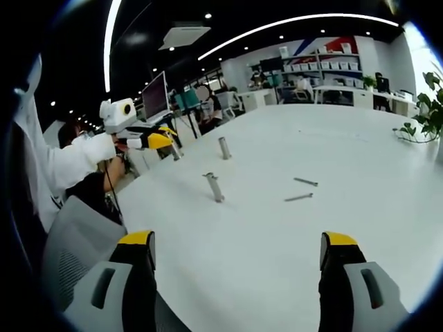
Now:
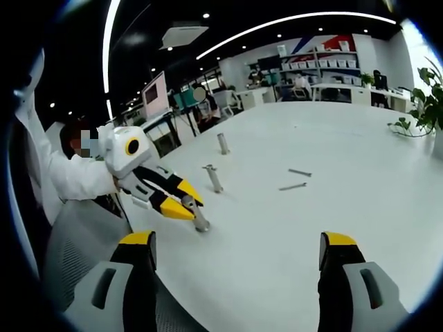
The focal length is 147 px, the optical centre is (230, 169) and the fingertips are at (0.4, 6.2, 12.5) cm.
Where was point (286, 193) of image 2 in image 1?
[291, 204]
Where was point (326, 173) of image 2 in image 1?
[331, 180]
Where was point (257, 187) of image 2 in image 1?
[260, 197]
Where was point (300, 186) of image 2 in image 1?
[306, 197]
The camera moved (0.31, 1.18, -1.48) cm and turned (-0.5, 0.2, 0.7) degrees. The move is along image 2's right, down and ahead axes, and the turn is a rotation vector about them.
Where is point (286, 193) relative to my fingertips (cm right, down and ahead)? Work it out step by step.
Match in image 1: (291, 204)
Lens distortion: small
Corrected for the turn = (291, 204) rotated by (0.5, -0.2, -0.7) degrees = (291, 202)
Parallax in y = 202 - 193 = 9 px, too small to triangulate
Depth: about 24.5 cm
Right of the camera: about 9.8 cm
Down from the camera: about 4.4 cm
Offset = (right, down, depth) - fingertips = (9.8, 4.4, 24.5) - (0.4, 6.2, 12.5) = (9.4, -1.8, 12.0) cm
Between the fingers? no
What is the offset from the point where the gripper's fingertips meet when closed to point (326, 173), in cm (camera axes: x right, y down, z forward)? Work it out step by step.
Match in image 1: (331, 180)
Lens distortion: too large to triangulate
Depth: about 25.3 cm
Right of the camera: about 19.4 cm
Down from the camera: about 0.8 cm
Offset = (right, down, depth) - fingertips = (19.4, 0.8, 25.3) - (0.4, 6.2, 12.5) = (19.0, -5.4, 12.8) cm
Between the fingers? no
